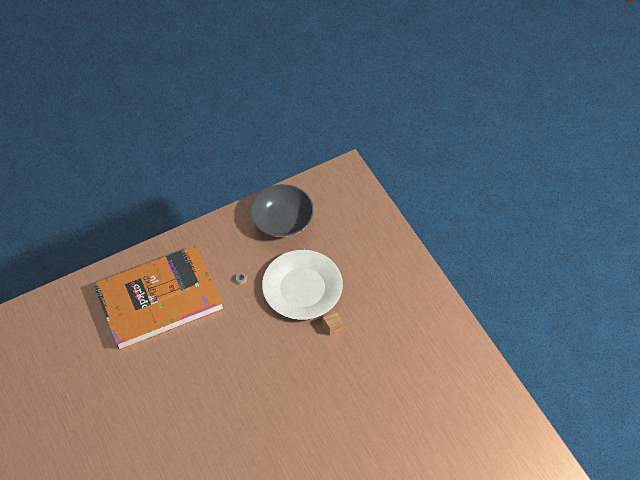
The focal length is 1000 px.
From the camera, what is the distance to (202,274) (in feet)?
6.41

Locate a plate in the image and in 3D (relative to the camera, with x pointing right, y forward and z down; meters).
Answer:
[302, 284], at (-0.034, 1.964, 0.087)

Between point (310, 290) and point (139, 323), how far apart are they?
0.33m

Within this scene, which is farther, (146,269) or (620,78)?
(620,78)

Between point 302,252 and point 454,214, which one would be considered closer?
point 302,252

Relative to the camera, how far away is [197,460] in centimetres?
177.6

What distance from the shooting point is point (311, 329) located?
191.5cm

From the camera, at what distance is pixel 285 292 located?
1.95m

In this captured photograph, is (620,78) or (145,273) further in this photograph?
(620,78)

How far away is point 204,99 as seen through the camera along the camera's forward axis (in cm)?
302.8

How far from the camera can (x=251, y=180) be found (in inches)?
112.84

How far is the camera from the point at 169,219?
9.167 feet

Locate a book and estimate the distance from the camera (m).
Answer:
[158, 297], 1.926 m

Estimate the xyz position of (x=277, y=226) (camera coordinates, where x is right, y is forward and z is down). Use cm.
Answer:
(-8.6, 203.7, -2.7)

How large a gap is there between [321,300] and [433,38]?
147.6cm

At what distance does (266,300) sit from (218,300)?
0.09 meters

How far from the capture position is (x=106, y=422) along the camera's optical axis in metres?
1.81

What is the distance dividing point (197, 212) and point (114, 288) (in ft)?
2.92

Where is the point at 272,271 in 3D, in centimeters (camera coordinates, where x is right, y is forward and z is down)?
(-9.3, 196.8, 6.2)
